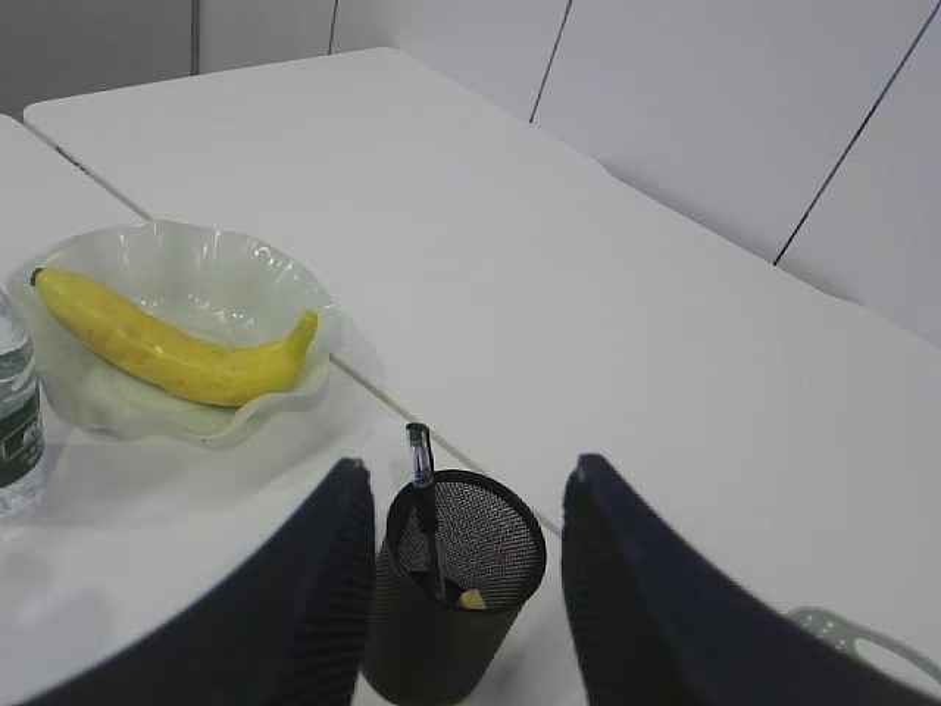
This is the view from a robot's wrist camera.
**From the camera's point of view, which way should the gripper move to reach the banana, left or right?**
left

**If you faced the camera, which of your ears, left or right, would be farther from the banana?**
left

